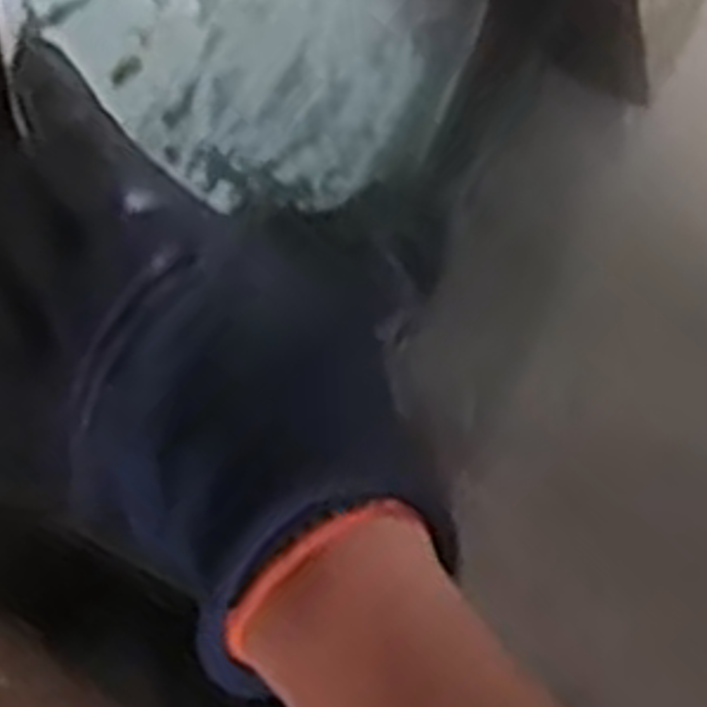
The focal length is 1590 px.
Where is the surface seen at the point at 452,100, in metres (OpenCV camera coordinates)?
(0.029, -0.073, 0.454)

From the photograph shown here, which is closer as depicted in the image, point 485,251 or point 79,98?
point 79,98

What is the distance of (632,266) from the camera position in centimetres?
75.5

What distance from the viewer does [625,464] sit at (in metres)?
0.735

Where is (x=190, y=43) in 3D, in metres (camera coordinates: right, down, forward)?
(-0.047, -0.090, 0.463)

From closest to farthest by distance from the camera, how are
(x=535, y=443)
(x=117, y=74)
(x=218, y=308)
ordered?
(x=218, y=308), (x=117, y=74), (x=535, y=443)

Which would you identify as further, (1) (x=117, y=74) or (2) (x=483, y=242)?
(2) (x=483, y=242)

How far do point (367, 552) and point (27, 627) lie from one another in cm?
29.3

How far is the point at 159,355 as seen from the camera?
39.5cm

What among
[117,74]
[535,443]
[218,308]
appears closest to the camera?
[218,308]

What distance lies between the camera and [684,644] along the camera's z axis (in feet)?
2.343

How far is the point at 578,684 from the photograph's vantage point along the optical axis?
704 mm

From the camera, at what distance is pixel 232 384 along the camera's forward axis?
38.9 centimetres

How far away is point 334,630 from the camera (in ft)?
1.128

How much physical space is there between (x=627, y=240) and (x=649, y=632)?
185mm

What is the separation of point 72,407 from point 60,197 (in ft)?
0.190

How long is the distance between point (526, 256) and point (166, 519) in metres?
0.411

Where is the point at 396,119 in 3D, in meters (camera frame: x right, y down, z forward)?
(0.012, -0.066, 0.448)

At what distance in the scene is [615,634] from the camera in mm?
713

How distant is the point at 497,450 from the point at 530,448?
0.051ft

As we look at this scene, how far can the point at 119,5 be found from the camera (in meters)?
0.469

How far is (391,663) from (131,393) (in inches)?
4.09
